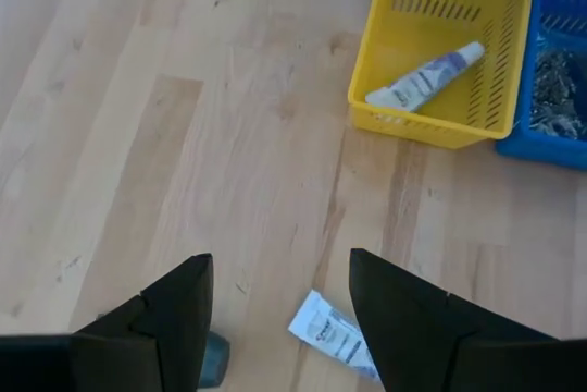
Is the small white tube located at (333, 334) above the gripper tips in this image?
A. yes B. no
B
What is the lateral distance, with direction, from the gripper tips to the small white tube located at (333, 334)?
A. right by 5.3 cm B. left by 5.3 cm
A
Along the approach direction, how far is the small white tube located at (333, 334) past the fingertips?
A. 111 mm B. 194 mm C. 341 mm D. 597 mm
A
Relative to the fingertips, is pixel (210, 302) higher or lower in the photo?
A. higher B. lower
B
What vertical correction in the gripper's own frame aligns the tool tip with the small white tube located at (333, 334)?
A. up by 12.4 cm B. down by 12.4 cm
B
